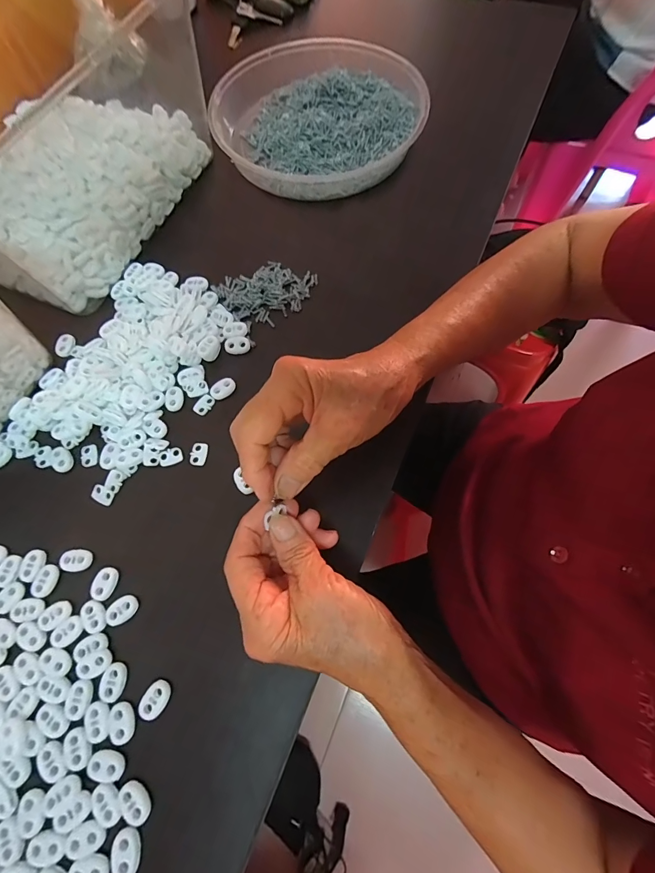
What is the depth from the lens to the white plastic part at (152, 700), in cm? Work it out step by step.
Opposite edges: (167, 681), (142, 720)
Real size across the line of sight ~ 3.0 cm
Size in pixels = sqrt((167 - 142)**2 + (720 - 681)**2) = 46 px
Focal length ~ 370 px
Depth = focal length * real size / size in pixels = 370 * 3.0 / 46 = 24.1 cm
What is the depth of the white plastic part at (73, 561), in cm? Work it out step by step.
Opposite edges: (58, 561), (92, 561)
Real size across the line of sight ~ 2.5 cm
Size in pixels = 92 - 58 = 34 px
Depth = focal length * real size / size in pixels = 370 * 2.5 / 34 = 27.2 cm
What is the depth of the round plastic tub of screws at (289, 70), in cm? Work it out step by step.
Opposite edges: (208, 116), (428, 116)
Real size across the line of sight ~ 24.7 cm
Size in pixels = 428 - 208 = 220 px
Depth = focal length * real size / size in pixels = 370 * 24.7 / 220 = 41.5 cm
